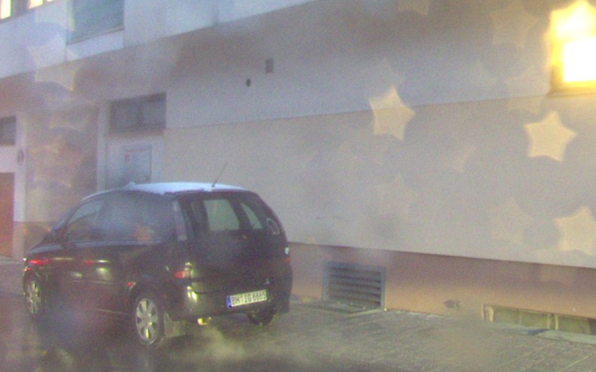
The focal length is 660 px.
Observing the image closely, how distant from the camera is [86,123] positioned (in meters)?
17.7

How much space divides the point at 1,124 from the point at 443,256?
13765 mm

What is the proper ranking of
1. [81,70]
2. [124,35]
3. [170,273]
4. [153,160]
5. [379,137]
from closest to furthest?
1. [170,273]
2. [379,137]
3. [124,35]
4. [153,160]
5. [81,70]

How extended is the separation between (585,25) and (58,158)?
1373cm

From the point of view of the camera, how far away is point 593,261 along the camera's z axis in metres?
6.76

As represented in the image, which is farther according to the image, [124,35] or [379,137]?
[124,35]

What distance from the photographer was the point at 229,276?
674 centimetres

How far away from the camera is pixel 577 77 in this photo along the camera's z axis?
22.8 ft

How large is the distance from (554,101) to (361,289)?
355cm

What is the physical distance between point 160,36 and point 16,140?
7596mm

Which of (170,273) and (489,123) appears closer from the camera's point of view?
(170,273)

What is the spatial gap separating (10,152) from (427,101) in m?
12.5

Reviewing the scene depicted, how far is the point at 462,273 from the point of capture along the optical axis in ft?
25.9

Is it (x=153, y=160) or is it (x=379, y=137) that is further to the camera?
(x=153, y=160)

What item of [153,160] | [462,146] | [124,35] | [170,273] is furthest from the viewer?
[153,160]

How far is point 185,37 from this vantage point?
11.2 metres

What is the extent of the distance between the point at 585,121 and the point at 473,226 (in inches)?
69.7

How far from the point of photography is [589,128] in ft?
22.3

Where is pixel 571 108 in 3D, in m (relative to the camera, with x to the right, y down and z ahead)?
(2.98, -0.82, 6.96)

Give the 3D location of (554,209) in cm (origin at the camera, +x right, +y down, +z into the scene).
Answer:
(284, 25, 708)

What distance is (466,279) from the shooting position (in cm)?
786

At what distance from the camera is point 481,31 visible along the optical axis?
25.5 feet

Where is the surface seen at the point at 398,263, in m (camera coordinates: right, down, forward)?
(1.32, 0.98, 8.58)
